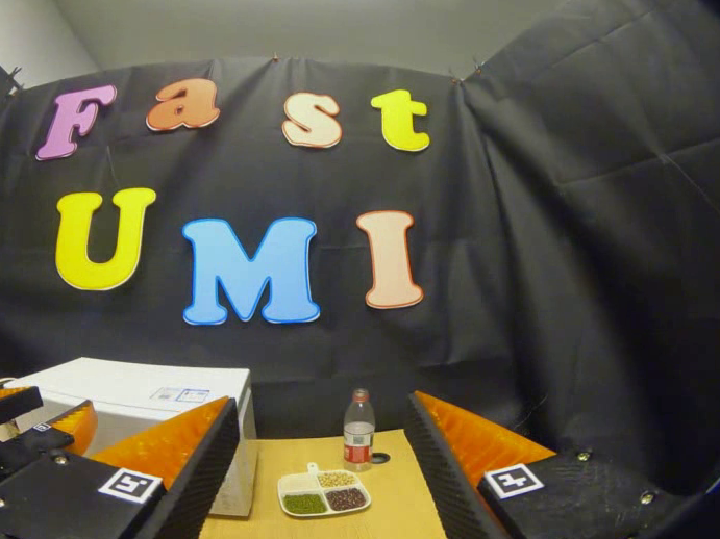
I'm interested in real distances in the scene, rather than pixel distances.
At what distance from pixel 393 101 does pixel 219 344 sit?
1.02 m

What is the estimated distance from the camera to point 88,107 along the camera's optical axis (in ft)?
2.28

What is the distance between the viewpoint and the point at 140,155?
751 millimetres

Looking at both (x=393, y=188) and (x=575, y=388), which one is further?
(x=393, y=188)

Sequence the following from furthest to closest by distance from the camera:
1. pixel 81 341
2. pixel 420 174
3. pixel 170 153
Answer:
pixel 420 174 → pixel 170 153 → pixel 81 341

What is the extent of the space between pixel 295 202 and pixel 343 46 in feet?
6.19

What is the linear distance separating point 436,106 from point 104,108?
1.15 m

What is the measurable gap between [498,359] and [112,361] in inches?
41.43

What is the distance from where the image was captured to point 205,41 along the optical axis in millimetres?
1617

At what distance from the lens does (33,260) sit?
60.6 cm

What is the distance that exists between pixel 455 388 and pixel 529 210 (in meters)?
0.61

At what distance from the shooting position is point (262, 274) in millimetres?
808

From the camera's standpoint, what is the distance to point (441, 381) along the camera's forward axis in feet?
2.86

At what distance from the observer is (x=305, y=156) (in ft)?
2.93

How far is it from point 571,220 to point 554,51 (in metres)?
0.59

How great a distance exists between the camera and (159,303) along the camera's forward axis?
721mm

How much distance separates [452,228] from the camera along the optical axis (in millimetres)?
962

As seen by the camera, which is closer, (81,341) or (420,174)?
(81,341)

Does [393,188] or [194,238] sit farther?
[393,188]

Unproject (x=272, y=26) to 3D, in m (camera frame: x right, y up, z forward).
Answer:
(-0.517, 1.855, 1.607)

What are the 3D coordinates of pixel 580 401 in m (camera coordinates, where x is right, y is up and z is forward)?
(0.587, -0.384, 0.663)

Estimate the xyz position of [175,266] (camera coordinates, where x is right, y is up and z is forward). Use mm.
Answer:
(-463, 5, 747)

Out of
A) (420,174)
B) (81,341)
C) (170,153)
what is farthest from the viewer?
(420,174)
